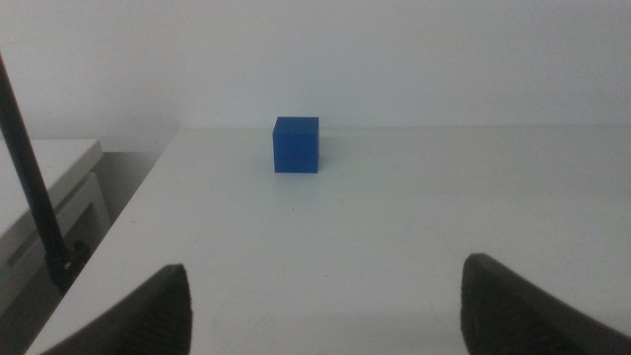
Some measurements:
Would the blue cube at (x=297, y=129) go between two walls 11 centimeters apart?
Yes
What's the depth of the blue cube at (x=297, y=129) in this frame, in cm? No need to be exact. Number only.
52
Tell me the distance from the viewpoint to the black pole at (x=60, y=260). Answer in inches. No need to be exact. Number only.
18
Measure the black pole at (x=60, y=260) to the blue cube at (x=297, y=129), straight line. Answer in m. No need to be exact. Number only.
0.28
